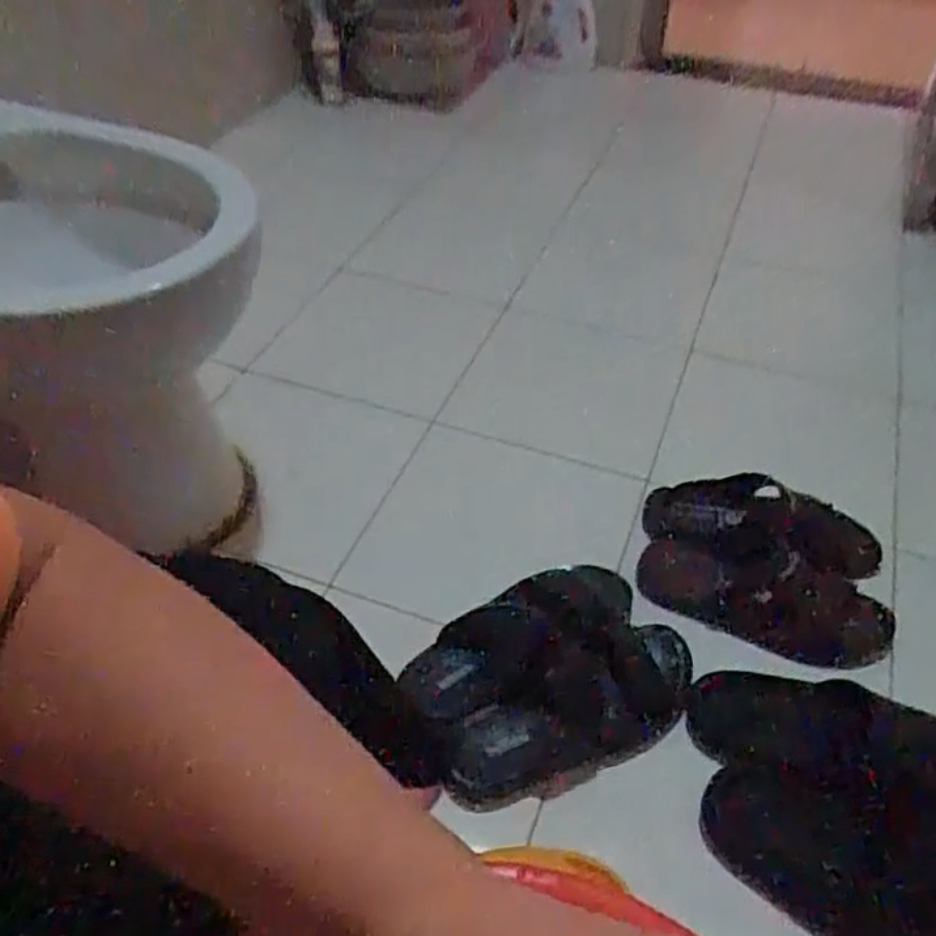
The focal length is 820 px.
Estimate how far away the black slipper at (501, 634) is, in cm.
86.0
